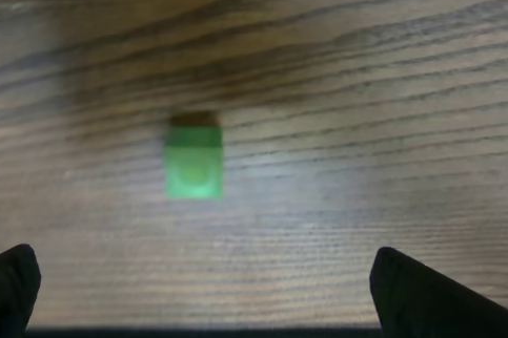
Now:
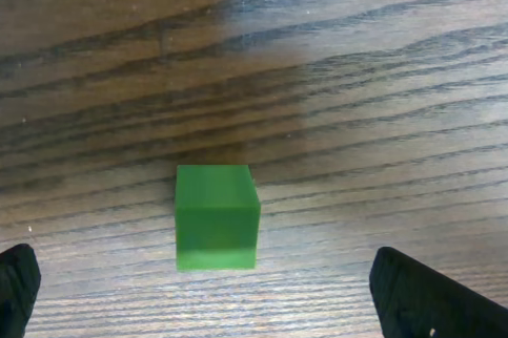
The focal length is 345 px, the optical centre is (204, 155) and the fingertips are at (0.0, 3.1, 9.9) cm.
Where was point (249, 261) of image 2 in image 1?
[219, 194]
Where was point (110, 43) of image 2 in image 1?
[125, 39]
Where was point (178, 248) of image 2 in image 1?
[166, 181]
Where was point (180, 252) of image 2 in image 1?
[168, 183]
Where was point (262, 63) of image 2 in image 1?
[228, 52]
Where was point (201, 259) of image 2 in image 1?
[182, 190]
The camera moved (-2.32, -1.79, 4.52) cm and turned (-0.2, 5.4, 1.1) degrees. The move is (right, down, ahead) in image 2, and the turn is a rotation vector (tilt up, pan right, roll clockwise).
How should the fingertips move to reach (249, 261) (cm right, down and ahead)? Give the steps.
In image 1: (219, 194)
Lens distortion: small
Corrected for the turn = (219, 194) rotated by (0.2, -5.4, -1.1) degrees = (187, 193)
Shift in y = 193 − 261 = -68 px
Pixels from centre = 193 − 155 = 38 px
Depth = (focal length × move down − pixels from centre × move ahead) ÷ shift = (345 × (-1.79) − 38 × 4.52) ÷ (-68) = (-617.55 − 171.76) ÷ (-68) = -789.31 ÷ (-68) = 11.6 cm
Right of the camera = (x − centre x) × depth ÷ focal length = (249 − 204) × 11.6 ÷ 345 = 1.5 cm
Down from the camera = (y − centre y) × depth ÷ focal length = (261 − 155) × 11.6 ÷ 345 = 3.6 cm
From the fingertips = (right, down, depth) − fingertips = (1.5, 3.6, 11.6) − (0.0, 3.1, 9.9) = (1.5, 0.5, 1.7) cm
Between the fingers? maybe
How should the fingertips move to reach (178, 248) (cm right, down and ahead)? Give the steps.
In image 1: (166, 181)
Lens distortion: small
Corrected for the turn = (166, 181) rotated by (0.2, -5.4, -1.1) degrees = (133, 181)
Shift in y = 181 − 248 = -67 px
Pixels from centre = 181 − 155 = 26 px
Depth = (focal length × move down − pixels from centre × move ahead) ÷ shift = (345 × (-1.79) − 26 × 4.52) ÷ (-67) = (-617.55 − 117.52) ÷ (-67) = -735.07 ÷ (-67) = 11.0 cm
Right of the camera = (x − centre x) × depth ÷ focal length = (178 − 204) × 11.0 ÷ 345 = -0.8 cm
Down from the camera = (y − centre y) × depth ÷ focal length = (248 − 155) × 11.0 ÷ 345 = 3.0 cm
From the fingertips = (right, down, depth) − fingertips = (-0.8, 3.0, 11.0) − (0.0, 3.1, 9.9) = (-0.8, -0.1, 1.1) cm
Between the fingers? maybe
